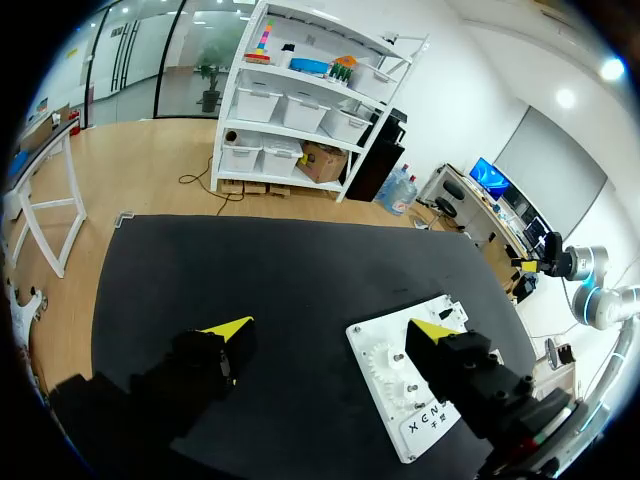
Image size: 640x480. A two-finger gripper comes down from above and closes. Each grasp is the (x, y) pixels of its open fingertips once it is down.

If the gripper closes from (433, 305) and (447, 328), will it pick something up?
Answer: Yes

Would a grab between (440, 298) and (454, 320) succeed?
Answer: No

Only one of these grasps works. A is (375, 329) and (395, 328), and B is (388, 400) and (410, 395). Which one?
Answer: B

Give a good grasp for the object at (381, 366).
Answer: [[367, 367], [403, 359]]

